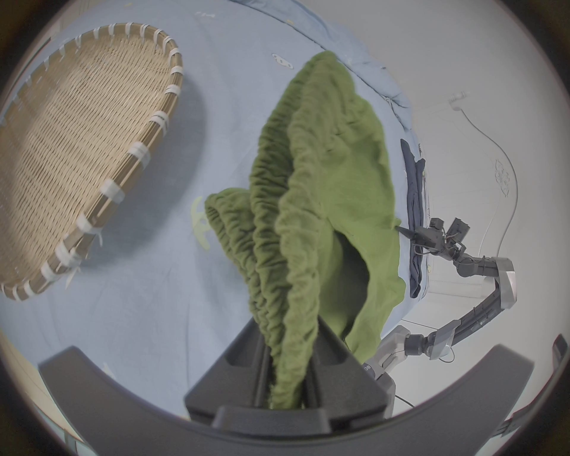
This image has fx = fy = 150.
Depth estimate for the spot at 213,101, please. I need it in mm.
Roughly 150mm from the viewpoint.
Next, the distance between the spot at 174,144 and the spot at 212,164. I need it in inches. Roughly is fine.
Somewhere around 2in.
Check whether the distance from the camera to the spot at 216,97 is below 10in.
yes
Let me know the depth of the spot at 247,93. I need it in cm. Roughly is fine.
18cm.
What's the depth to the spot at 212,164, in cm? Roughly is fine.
Roughly 15cm from the viewpoint.
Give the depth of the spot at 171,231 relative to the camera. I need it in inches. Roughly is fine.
The spot at 171,231 sits about 5in away.
